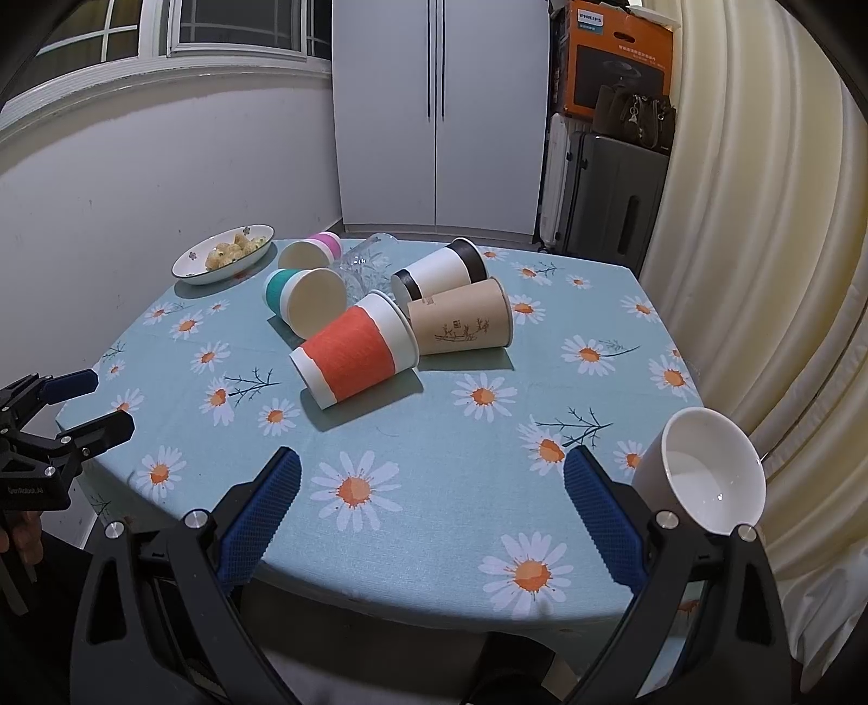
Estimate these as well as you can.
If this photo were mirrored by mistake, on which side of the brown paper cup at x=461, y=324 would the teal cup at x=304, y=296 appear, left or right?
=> right
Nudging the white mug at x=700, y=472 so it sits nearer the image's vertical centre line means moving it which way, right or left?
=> left
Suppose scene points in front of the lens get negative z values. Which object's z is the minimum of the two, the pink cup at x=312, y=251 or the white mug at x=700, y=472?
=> the pink cup
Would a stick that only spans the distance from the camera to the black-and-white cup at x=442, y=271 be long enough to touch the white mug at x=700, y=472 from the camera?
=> yes
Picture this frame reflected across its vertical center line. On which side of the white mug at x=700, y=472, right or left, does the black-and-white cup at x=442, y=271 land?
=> right
